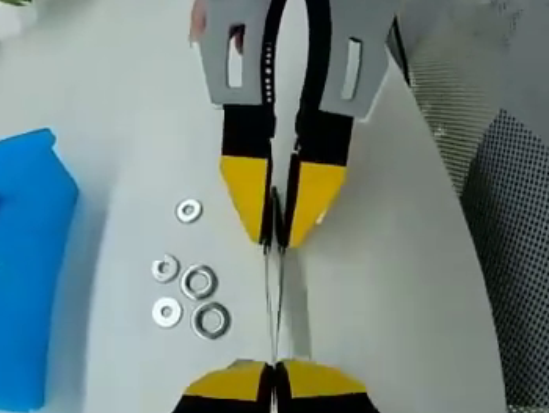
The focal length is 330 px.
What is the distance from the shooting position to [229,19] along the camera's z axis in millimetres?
117

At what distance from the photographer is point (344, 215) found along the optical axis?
0.19 m

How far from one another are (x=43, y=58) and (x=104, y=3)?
16.6 cm

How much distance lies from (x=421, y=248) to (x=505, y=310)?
0.08 m

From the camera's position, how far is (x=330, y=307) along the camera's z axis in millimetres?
157

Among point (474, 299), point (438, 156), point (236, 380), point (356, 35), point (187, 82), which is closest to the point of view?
point (236, 380)

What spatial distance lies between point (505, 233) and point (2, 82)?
59.4 centimetres

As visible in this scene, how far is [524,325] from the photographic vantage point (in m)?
0.15

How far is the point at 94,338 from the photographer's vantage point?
5.93 inches

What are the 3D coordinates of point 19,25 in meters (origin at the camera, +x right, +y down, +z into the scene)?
(-0.508, -0.365, 0.439)

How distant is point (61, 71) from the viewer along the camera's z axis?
12.10 inches

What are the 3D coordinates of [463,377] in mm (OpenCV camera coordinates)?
(96, 86, 131)

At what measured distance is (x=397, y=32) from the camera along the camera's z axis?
0.952ft

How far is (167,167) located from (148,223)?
0.04 meters

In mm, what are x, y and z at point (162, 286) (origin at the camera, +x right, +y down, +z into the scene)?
(-60, 43, 167)

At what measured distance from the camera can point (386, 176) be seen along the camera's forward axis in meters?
0.20

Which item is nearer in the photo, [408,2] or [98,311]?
[98,311]

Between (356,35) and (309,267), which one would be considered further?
(309,267)

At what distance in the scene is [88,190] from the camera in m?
0.20

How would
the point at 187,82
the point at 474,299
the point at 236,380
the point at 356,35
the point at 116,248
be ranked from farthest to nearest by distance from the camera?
1. the point at 187,82
2. the point at 116,248
3. the point at 474,299
4. the point at 356,35
5. the point at 236,380

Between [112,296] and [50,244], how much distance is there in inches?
2.06

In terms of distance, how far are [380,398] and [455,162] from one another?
186 mm

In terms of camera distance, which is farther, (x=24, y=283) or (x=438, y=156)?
(x=438, y=156)
